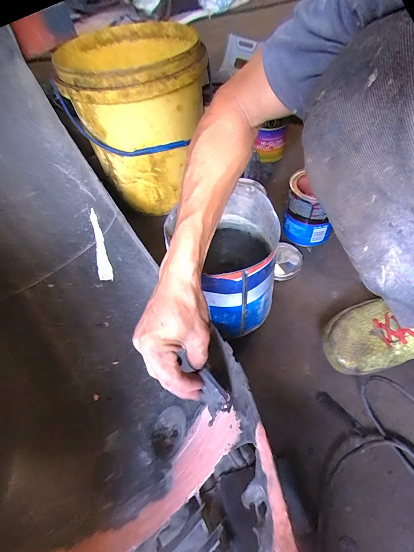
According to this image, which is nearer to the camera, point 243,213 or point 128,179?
point 243,213

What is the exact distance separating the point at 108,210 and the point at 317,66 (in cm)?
44.0

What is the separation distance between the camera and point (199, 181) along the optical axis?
32.0 cm

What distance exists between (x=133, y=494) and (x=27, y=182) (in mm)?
557

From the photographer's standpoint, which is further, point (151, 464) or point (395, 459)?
point (395, 459)

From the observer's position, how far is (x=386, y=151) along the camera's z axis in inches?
6.85

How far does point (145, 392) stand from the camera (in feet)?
1.43

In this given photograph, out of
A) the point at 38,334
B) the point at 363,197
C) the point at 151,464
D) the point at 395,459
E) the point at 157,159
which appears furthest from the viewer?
the point at 157,159

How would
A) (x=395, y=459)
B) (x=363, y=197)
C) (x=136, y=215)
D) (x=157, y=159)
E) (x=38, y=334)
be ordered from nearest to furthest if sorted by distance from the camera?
(x=363, y=197), (x=395, y=459), (x=38, y=334), (x=157, y=159), (x=136, y=215)

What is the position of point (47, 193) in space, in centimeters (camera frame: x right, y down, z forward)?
(-32.1, -16.7, 59.8)

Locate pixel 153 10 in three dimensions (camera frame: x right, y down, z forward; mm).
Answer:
(-251, -1243, 1386)

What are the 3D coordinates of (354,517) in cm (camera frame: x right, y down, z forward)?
(17.7, 29.1, 35.7)

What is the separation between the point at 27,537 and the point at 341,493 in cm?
36.6

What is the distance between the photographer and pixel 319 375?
463 millimetres

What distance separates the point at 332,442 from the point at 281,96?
43.2 centimetres

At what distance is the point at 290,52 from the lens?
262 millimetres

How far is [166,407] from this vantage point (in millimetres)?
403

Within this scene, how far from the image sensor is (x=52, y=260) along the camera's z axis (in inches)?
22.76

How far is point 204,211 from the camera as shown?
1.037ft

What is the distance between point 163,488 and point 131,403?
0.14 m

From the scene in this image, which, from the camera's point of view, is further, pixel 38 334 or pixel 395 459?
pixel 38 334

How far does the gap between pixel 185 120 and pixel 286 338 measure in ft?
1.46

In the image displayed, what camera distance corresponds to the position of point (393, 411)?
424 millimetres
